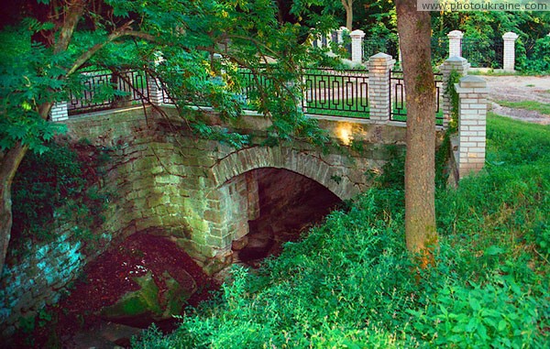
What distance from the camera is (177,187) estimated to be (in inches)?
542

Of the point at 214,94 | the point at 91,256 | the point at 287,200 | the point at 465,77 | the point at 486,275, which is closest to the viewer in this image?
the point at 486,275

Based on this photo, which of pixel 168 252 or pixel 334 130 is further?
pixel 168 252

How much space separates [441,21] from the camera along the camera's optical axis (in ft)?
73.2

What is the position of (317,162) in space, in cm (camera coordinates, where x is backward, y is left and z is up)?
(-1115, -81, 23)

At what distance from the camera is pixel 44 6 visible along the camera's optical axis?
9555 mm

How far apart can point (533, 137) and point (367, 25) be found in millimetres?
17469

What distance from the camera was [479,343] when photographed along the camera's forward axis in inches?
194

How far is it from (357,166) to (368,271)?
14.2 feet

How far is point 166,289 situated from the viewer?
12391mm

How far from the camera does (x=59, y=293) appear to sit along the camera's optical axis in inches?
448

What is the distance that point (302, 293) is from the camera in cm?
680

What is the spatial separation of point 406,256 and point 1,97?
491cm

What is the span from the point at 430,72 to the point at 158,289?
8003 millimetres

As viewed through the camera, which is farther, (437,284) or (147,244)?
(147,244)

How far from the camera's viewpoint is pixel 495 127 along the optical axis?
34.1 ft

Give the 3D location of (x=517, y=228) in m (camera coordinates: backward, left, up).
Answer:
(-6.62, -2.73, -0.61)

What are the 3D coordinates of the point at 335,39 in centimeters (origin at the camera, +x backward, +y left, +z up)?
(-2309, -239, 529)

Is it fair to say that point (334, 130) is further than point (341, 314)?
Yes

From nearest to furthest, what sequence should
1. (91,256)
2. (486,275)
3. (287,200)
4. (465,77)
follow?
(486,275) < (465,77) < (91,256) < (287,200)

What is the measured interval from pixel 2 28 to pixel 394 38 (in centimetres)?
1669

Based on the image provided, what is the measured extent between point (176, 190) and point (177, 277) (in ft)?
6.80

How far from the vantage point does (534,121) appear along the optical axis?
37.3 feet
